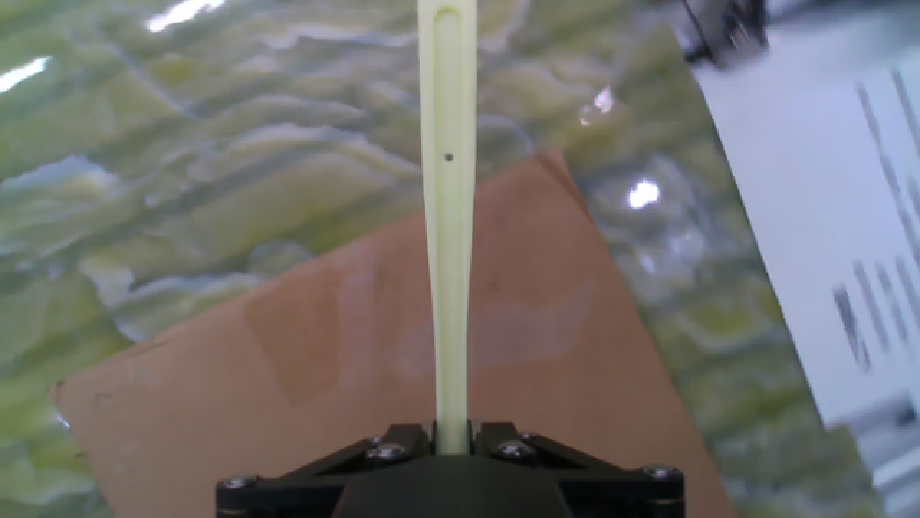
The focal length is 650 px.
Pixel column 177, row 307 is 0.000 metres above the table.
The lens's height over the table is 0.346 metres.
